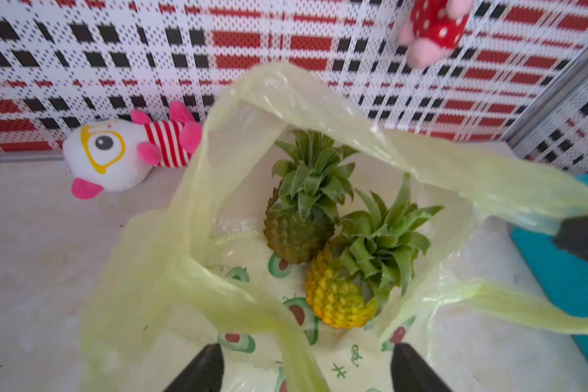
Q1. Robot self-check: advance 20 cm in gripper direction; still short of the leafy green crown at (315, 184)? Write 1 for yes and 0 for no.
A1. 0

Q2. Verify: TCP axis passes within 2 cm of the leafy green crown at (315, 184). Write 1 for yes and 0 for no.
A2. 1

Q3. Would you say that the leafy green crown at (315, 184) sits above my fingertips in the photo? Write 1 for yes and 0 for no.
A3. 1

